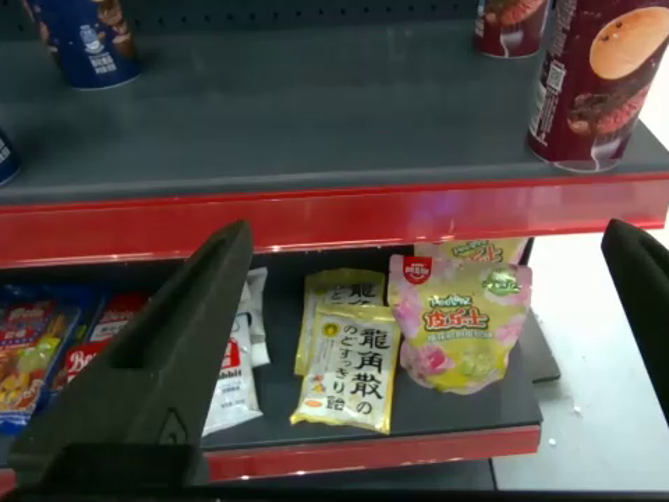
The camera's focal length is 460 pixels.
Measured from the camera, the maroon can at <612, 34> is 0.251 metres away.
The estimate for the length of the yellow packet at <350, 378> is 0.184 metres.
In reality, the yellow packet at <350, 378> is 0.124 metres wide.
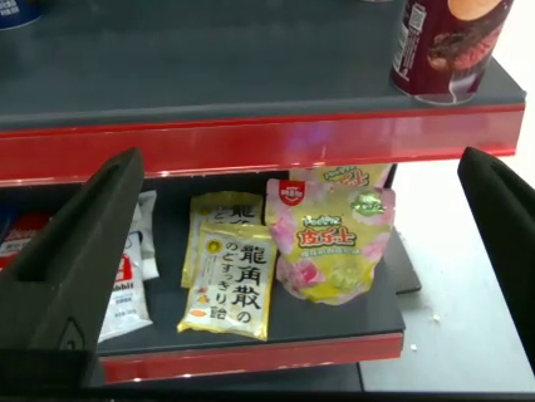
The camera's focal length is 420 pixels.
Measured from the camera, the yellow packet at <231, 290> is 0.655 metres away.
